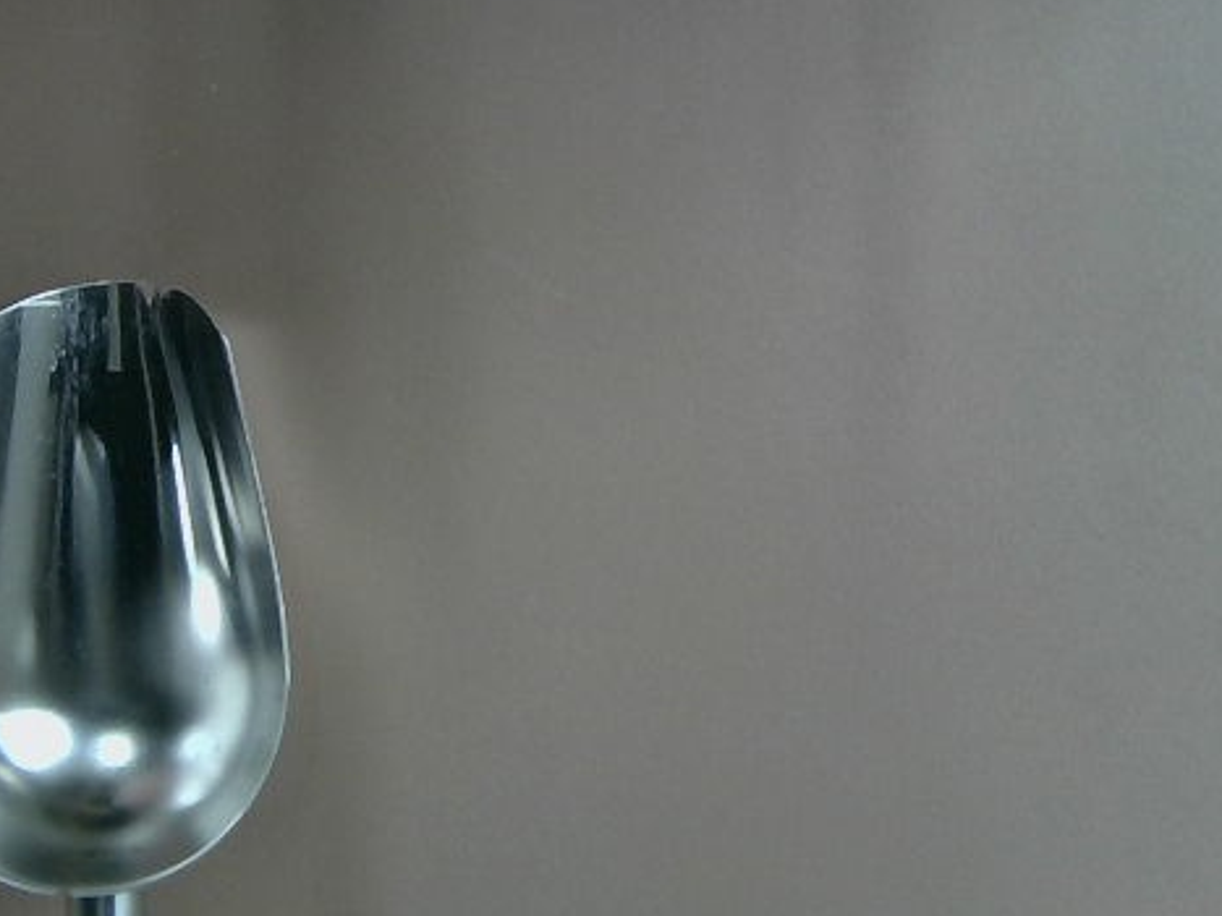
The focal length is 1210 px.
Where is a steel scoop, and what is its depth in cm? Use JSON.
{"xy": [85, 621], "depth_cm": 30.0}
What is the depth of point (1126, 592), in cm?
33.1
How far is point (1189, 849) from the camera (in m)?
0.339
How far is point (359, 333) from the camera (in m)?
0.322
